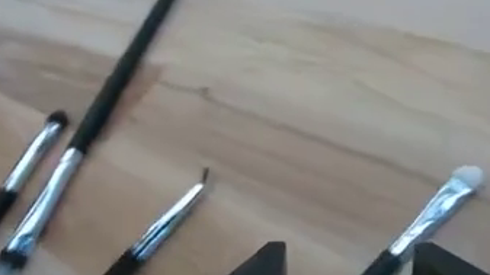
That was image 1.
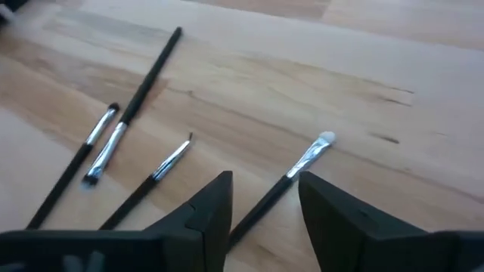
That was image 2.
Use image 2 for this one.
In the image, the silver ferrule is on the left.
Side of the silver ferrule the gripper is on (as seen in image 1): right
